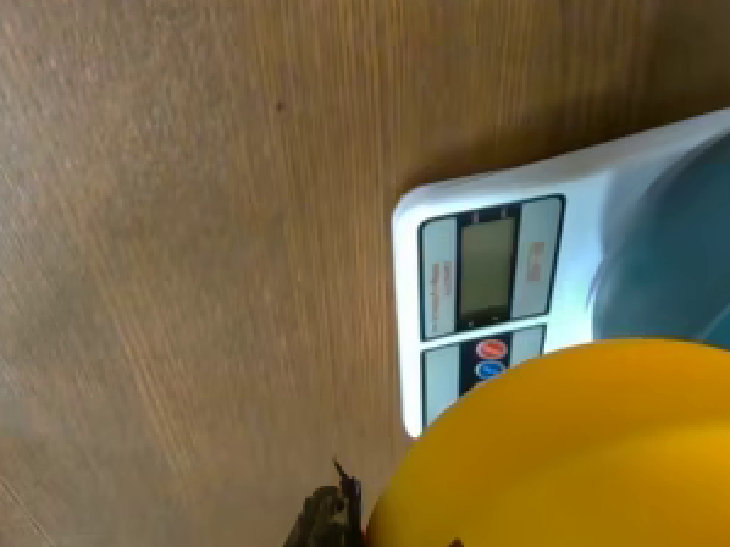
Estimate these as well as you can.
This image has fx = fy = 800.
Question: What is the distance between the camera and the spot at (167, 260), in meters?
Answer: 0.274

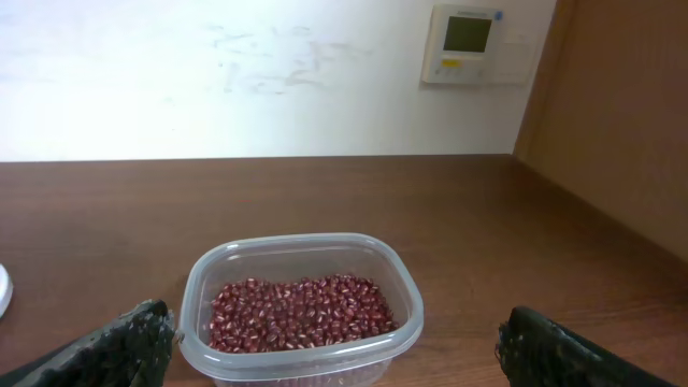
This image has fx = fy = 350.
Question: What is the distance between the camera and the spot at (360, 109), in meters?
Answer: 0.625

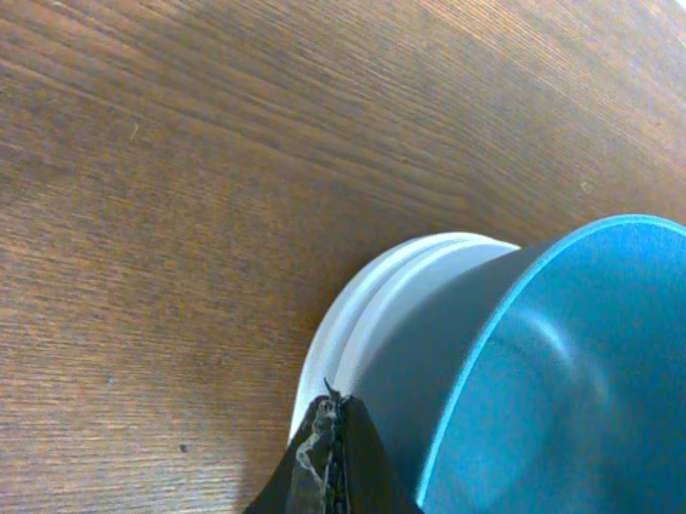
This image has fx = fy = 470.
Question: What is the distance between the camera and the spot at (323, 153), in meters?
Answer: 0.196

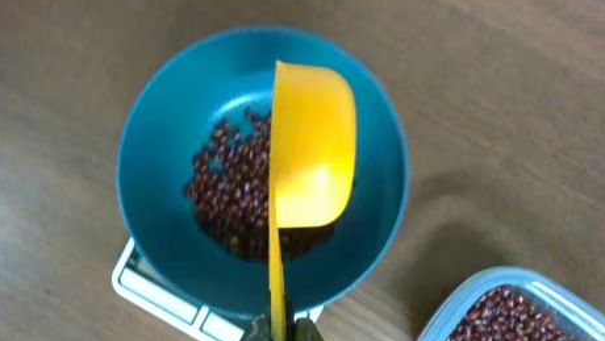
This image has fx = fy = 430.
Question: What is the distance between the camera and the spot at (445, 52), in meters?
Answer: 0.362

